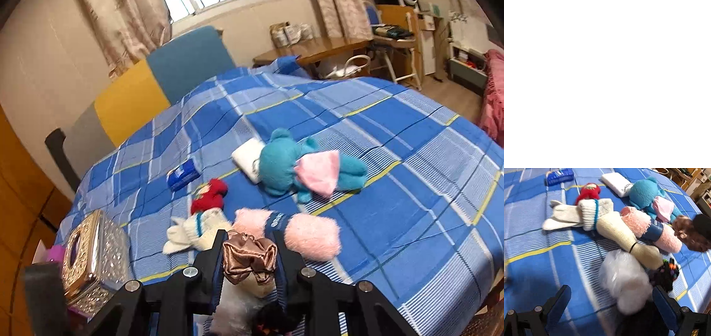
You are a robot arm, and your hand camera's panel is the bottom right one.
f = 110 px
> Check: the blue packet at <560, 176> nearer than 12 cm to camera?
no
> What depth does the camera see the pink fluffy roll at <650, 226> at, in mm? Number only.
167
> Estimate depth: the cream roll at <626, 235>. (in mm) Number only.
150
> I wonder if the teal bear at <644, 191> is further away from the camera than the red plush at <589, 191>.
yes
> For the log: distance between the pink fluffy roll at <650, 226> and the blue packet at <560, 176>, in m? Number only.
0.245
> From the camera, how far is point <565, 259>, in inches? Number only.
6.1
